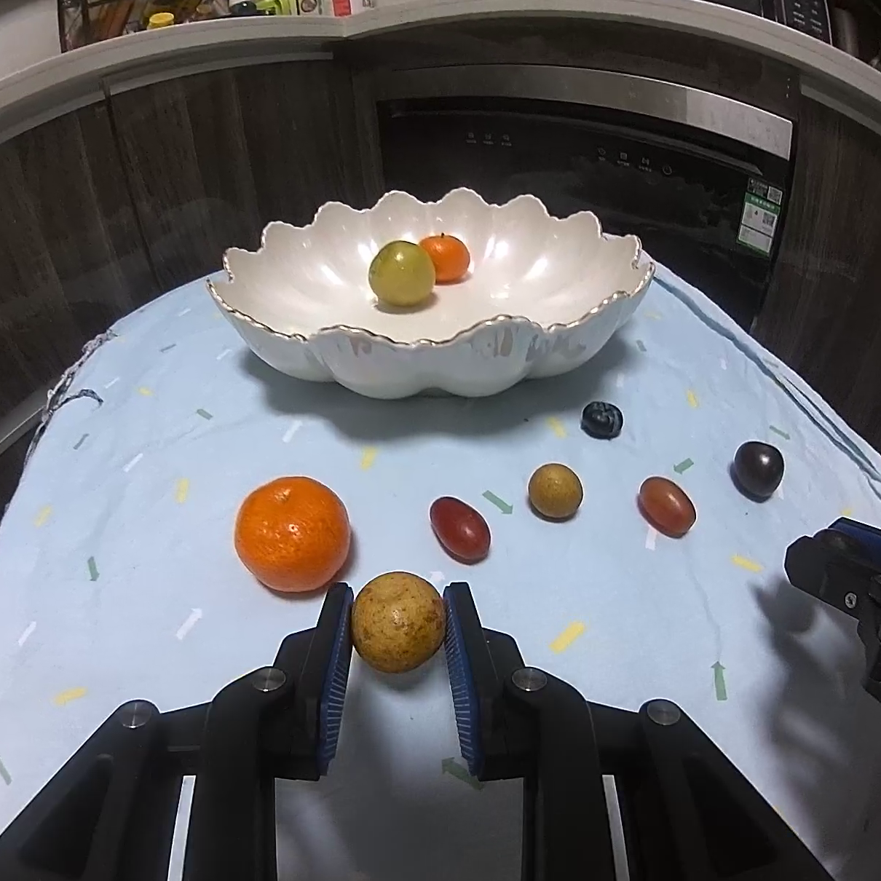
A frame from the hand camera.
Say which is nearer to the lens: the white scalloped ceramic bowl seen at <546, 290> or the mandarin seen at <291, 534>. mandarin
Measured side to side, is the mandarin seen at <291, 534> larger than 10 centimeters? No
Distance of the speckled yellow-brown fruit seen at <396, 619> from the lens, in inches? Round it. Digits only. 4
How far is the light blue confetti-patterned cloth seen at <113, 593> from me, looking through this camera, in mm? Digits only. 170
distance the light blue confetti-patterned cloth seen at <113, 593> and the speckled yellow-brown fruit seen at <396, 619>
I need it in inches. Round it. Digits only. 6
